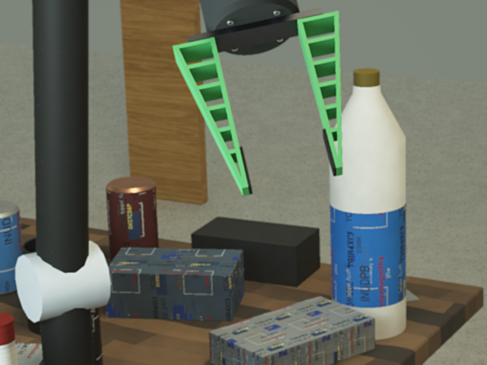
Depth reading at the bottle at pixel (370, 210)? -> 164 cm.
How much deeper does the point at (167, 268) sit in the image than the point at (303, 36)? -> 74 cm.
Along the viewing direction, how far away is the box at pixel (176, 284)? -> 175 cm.
distance from camera to the point at (217, 20)? -> 103 cm.
Please report the distance between the lens and the point at (332, 164). -> 98 cm.
Estimate how far the box at pixel (176, 284) lies from the point at (332, 164) in the physical scene. -> 79 cm.
Distance of the point at (217, 20) relative to the bottle at pixel (370, 210)? -> 64 cm.
